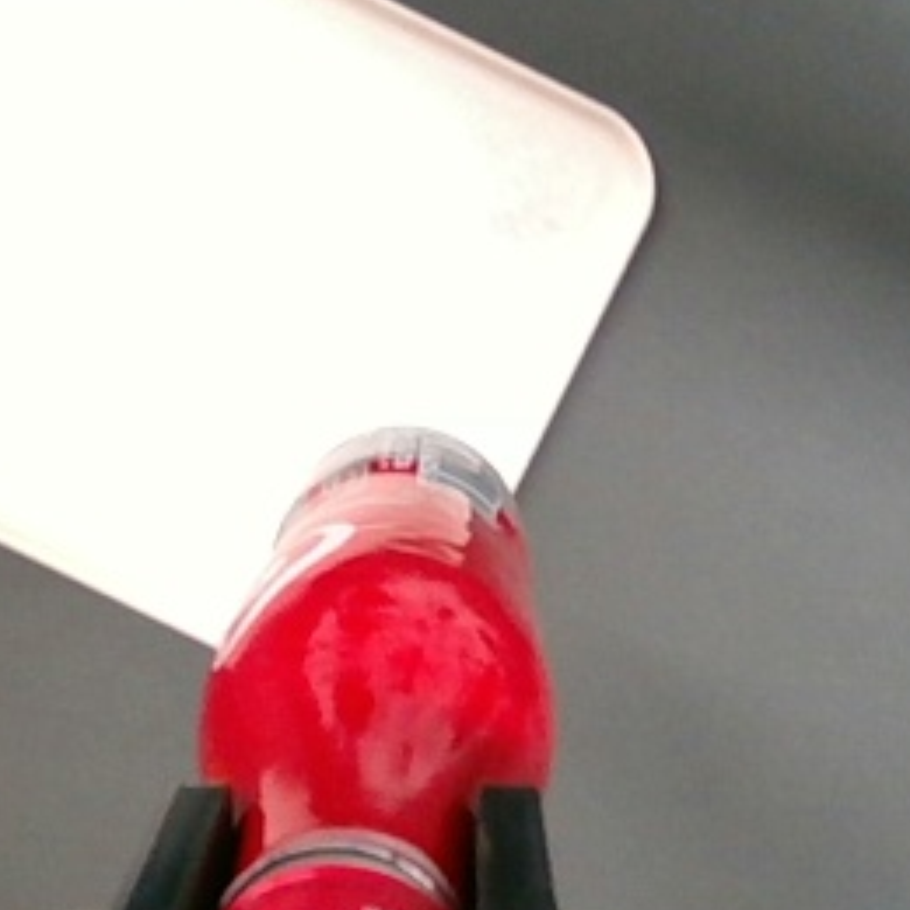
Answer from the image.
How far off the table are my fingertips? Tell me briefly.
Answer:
The tips are 40.6 centimeters up.
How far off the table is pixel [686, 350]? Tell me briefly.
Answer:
It's 0.0 centimeters up.
